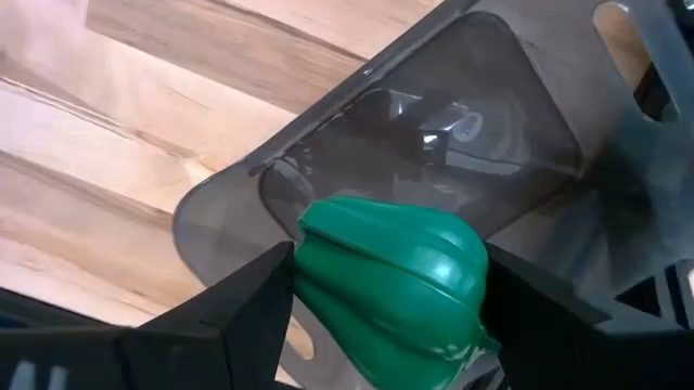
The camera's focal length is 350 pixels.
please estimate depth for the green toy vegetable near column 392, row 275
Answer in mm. Estimated at 82 mm.
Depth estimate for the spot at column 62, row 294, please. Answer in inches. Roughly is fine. The spot at column 62, row 294 sits about 9 in away.
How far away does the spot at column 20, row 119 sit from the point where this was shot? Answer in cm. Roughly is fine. Depth: 21 cm.
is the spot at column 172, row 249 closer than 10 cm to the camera no
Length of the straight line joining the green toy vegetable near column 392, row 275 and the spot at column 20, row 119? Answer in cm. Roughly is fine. That's roughly 25 cm.
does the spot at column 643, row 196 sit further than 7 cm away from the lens yes
